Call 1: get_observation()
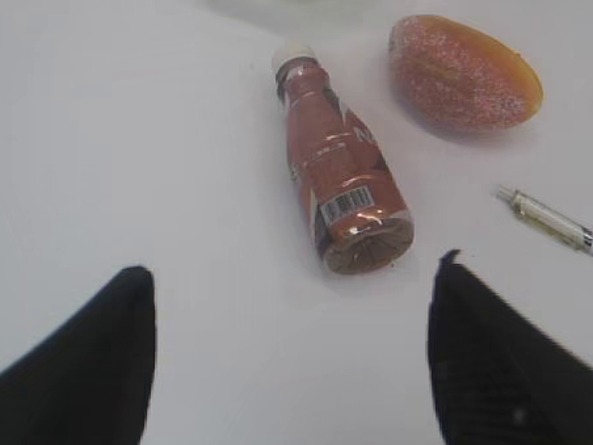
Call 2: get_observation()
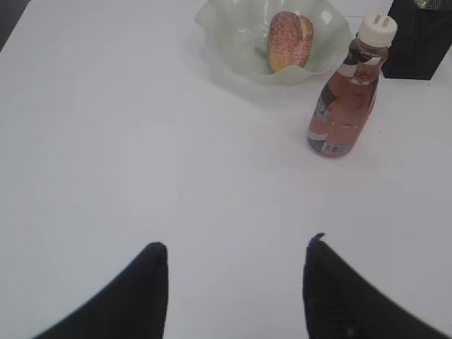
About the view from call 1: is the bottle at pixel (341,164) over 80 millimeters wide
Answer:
no
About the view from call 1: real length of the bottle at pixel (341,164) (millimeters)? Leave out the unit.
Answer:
151
